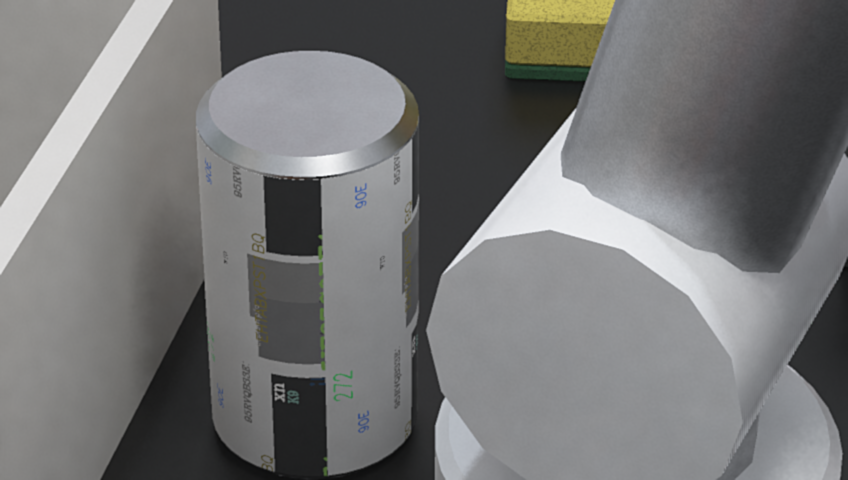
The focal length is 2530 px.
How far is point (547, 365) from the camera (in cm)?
69.3
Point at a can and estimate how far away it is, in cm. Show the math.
Pixel: (311, 261)
Edge pixels: (204, 265), (418, 265)
Span in the image = 418 - 204 = 214 px
True span ~ 6.5 cm
Depth = focal length * true span / span in the image = 2530 * 6.5 / 214 = 76.8 cm
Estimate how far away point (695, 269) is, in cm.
66.6
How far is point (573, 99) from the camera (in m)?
0.974
